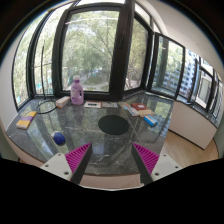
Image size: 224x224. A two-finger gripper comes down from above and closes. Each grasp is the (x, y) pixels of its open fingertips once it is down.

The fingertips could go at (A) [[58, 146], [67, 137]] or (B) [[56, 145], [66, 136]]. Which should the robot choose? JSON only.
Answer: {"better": "B", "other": "slips"}

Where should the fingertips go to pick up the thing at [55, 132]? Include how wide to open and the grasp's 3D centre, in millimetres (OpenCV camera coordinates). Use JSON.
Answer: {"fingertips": [[53, 142], [62, 133]], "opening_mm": 85, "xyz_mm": [-316, 153, 421]}

